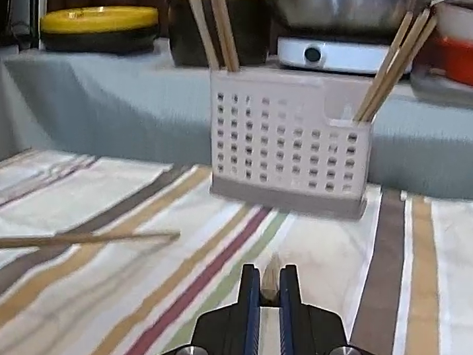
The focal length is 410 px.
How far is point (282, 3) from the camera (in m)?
0.649
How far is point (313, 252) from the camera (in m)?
0.373
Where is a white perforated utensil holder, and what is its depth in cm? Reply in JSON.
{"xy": [286, 140], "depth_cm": 43.7}
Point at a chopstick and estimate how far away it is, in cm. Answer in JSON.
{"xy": [95, 238], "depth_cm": 36.8}
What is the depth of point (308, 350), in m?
0.081
